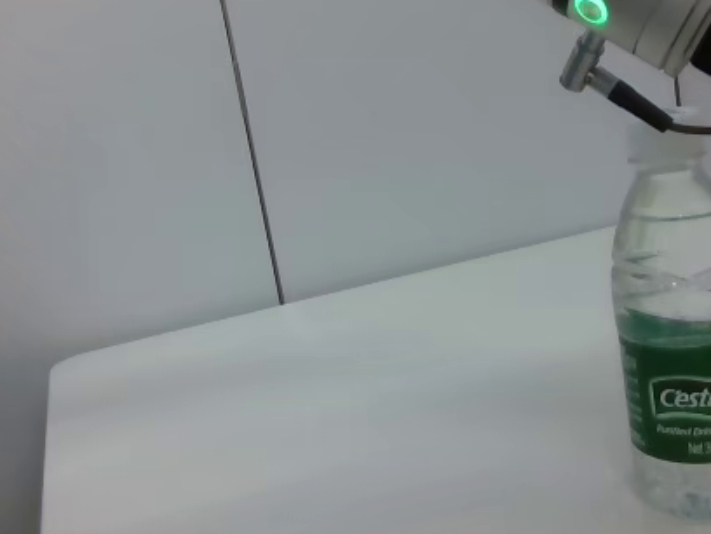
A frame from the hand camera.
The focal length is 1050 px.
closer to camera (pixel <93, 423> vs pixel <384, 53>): Pixel <93, 423>.
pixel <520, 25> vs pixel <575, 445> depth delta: 0.359 m.
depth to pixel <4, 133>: 0.835 m.
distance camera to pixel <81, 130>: 0.849 m.
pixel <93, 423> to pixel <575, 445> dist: 0.327 m.
